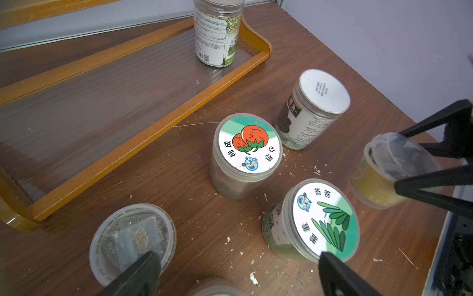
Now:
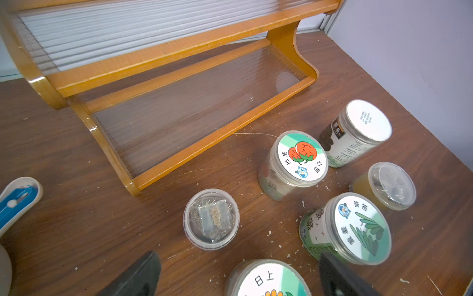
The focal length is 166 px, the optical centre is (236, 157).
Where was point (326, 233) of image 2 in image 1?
[286, 233]
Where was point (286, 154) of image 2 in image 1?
[229, 144]
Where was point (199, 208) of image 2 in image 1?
[116, 234]
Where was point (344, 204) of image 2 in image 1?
[303, 195]
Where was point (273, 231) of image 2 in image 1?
[232, 237]
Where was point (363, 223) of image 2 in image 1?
[326, 214]
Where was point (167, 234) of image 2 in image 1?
[89, 272]
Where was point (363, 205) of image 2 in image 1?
[326, 191]
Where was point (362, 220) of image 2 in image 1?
[325, 209]
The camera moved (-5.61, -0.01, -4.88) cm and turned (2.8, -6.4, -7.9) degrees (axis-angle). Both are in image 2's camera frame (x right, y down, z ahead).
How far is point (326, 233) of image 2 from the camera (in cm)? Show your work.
Match in image 1: (286, 233)
Lens distortion: small, but non-square pixels can throw off triangulation
Estimated depth ≈ 21.8 cm
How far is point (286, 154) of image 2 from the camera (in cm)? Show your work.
Match in image 1: (229, 144)
Lens distortion: small
With the camera's turn undone = (229, 144) rotated by (-2.8, 6.4, 7.9) degrees = (249, 153)
Disparity in x = 249 − 286 = -37 px
Pixels from centre = 249 − 236 = 13 px
Depth = (focal length × move right − pixels from centre × move ahead) / disparity = (166 × (-5.61) − 13 × (-4.88)) / (-37) = (-931.26 − (-63.44)) / (-37) = -867.82 / (-37) = 23.5 cm
